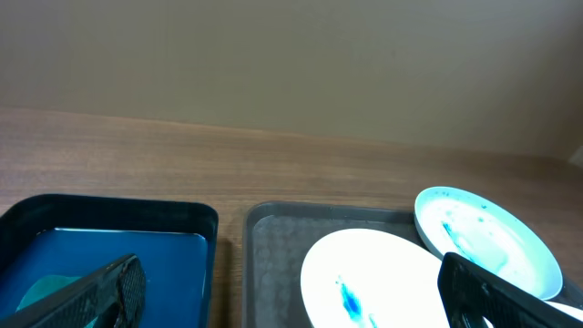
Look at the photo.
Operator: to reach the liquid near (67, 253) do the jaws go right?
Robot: No
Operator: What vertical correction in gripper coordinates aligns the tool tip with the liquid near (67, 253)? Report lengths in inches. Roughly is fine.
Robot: Move the gripper 5 inches down.
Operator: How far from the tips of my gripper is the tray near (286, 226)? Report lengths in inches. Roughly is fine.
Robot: Something like 11 inches.
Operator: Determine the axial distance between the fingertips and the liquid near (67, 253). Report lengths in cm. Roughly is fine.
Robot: The liquid near (67, 253): 14 centimeters.
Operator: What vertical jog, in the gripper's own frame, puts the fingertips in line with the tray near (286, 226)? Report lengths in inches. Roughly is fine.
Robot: Shift 6 inches down.
